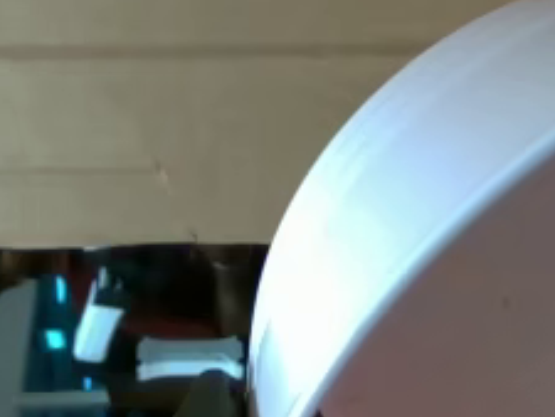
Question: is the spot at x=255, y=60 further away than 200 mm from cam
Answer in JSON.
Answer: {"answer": true}

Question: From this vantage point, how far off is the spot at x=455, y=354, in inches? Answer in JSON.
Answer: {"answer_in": 4.8}

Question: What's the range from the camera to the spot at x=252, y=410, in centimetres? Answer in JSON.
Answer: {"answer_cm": 8.6}

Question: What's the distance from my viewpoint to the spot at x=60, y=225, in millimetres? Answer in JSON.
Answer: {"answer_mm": 444}

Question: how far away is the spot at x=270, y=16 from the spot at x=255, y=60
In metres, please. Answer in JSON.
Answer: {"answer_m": 0.025}

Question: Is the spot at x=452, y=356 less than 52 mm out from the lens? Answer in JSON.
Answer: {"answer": false}

